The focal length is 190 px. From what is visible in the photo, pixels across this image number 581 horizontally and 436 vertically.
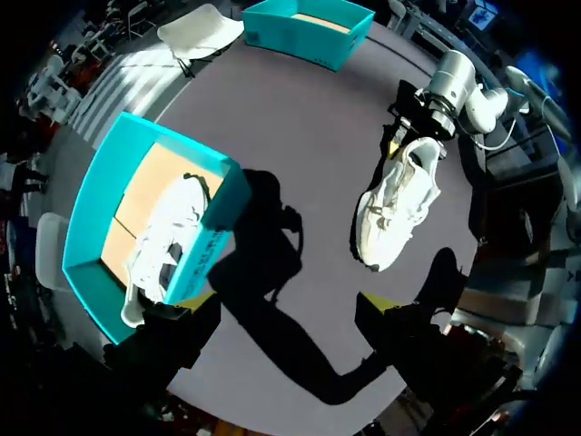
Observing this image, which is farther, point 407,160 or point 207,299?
point 407,160

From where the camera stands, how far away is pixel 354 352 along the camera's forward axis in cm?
34.1

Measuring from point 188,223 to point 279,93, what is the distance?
35.3cm

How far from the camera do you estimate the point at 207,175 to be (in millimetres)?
348

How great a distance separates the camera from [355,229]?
364 mm

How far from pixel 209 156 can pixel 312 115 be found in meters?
0.27

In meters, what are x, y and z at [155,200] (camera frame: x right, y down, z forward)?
(-0.284, -0.047, 0.337)

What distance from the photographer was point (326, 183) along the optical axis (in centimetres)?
36.8

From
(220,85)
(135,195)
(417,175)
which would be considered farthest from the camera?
(220,85)

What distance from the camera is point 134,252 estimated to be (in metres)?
0.24

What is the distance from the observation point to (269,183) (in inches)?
14.19

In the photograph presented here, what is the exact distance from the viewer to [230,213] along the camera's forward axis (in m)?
0.29

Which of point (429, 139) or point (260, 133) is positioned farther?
point (260, 133)

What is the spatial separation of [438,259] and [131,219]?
29.21 inches

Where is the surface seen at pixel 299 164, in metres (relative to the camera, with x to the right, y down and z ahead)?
(0.020, -0.113, 0.368)

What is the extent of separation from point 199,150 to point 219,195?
72mm

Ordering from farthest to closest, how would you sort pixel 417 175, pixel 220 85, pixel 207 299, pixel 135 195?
pixel 220 85 → pixel 135 195 → pixel 417 175 → pixel 207 299

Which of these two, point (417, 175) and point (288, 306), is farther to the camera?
point (288, 306)

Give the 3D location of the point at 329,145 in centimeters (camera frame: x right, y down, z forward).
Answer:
(8.4, -16.1, 37.6)

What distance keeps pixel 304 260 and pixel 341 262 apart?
0.241 ft

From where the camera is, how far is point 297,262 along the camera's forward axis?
35.1 cm

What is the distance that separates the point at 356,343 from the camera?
1.127 feet

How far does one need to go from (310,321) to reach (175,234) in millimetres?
294
